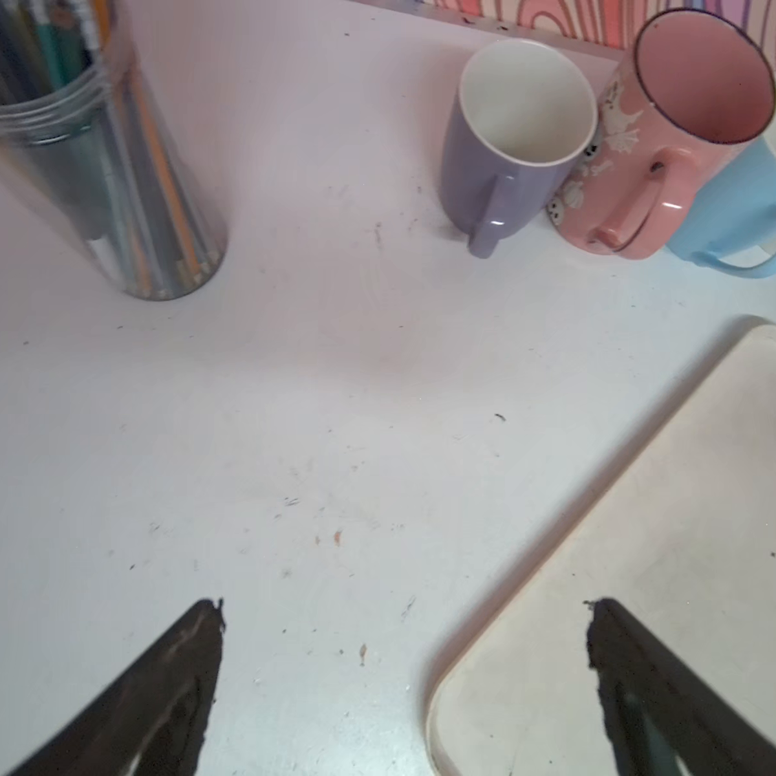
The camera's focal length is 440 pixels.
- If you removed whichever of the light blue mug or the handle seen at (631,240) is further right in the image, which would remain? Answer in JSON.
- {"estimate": "the handle"}
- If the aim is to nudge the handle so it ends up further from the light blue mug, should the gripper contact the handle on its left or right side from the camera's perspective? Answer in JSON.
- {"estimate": "right"}
